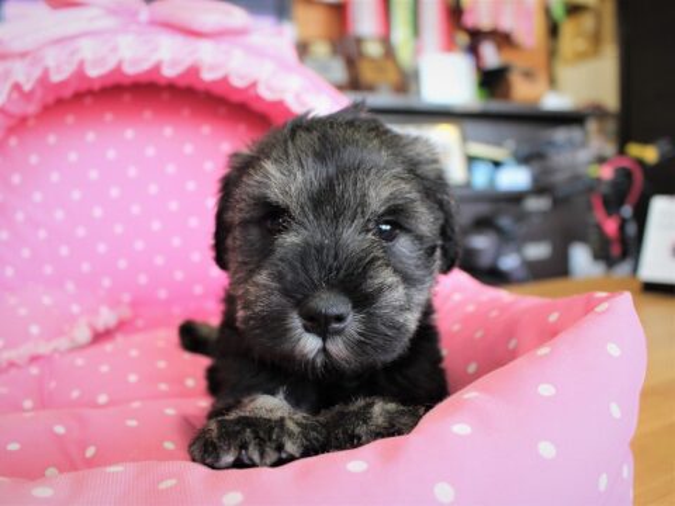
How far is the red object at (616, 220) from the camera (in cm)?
88.0
